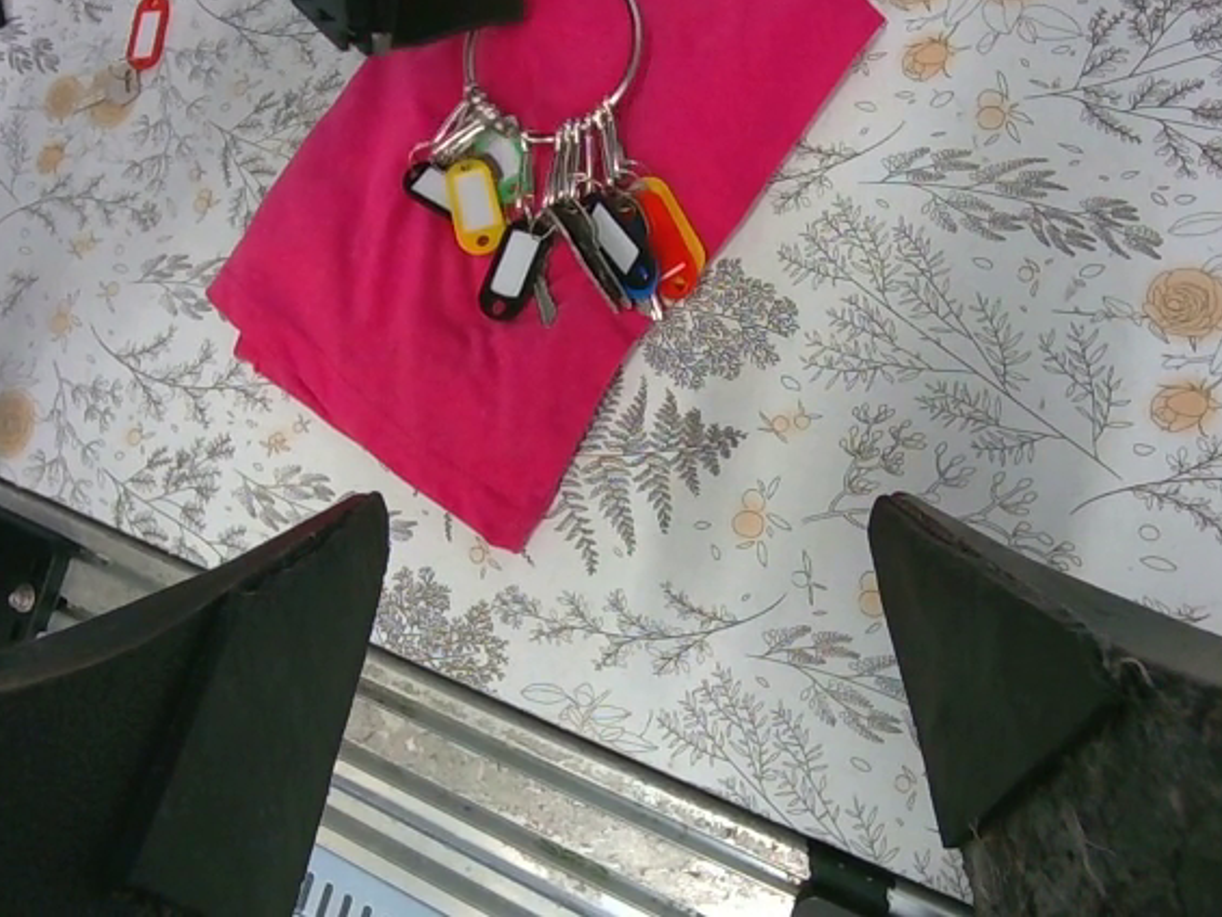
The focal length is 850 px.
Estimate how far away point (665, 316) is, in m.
0.374
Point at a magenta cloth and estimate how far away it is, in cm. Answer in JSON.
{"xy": [347, 288], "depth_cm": 40.0}
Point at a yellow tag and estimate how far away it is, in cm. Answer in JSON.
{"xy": [476, 208], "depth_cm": 38.3}
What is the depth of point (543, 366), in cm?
36.8
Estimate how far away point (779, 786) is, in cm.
33.3
